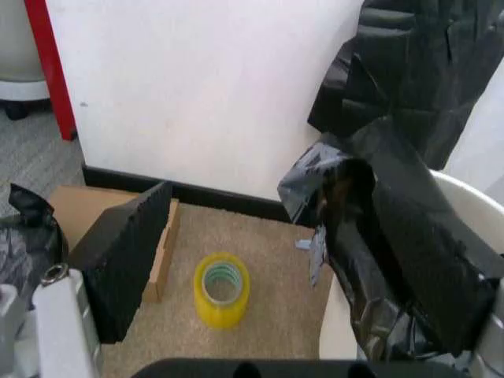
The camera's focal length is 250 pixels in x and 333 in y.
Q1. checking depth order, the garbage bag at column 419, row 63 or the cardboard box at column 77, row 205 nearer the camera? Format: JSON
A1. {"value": "garbage bag"}

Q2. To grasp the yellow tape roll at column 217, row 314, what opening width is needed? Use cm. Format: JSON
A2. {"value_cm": 12}

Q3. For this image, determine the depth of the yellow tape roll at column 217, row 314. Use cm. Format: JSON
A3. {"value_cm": 51}

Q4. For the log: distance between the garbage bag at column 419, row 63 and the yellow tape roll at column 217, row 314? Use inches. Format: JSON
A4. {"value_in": 21}

